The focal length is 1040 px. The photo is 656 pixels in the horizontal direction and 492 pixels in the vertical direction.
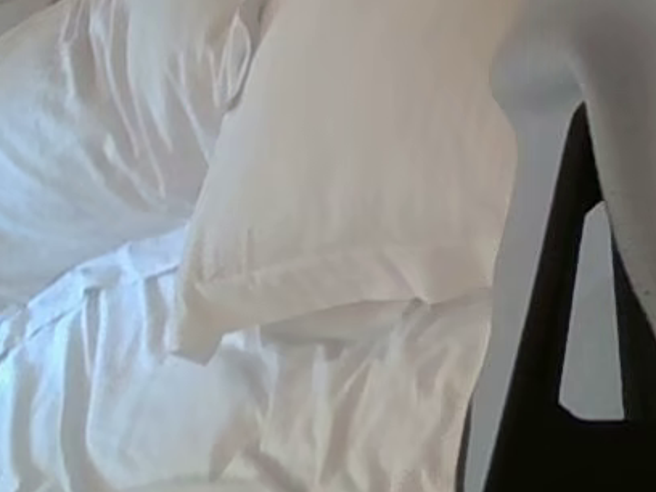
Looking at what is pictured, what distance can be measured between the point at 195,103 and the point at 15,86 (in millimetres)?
328

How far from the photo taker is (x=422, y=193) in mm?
685

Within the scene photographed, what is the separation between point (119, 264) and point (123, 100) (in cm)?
19.6

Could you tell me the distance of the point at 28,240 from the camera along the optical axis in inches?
46.54

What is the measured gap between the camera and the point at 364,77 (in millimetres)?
702

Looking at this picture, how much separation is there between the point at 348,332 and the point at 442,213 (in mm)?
163

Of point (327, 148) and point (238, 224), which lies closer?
point (327, 148)

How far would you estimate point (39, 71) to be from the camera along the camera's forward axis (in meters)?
1.136

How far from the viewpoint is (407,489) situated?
676 millimetres

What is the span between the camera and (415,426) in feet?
2.299

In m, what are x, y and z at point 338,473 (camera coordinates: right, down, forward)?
(0.011, 0.153, 0.736)

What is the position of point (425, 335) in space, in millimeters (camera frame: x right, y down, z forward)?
(69, 62, 740)

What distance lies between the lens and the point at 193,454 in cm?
88.6

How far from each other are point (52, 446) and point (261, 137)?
45.3 cm

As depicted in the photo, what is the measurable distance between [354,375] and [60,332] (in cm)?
52.4

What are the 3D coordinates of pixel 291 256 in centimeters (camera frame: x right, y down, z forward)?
(-2.3, 0.6, 77.8)

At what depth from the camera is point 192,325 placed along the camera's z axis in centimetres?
85.8

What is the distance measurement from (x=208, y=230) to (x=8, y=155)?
1.298 ft

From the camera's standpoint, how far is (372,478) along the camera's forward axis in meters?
0.707
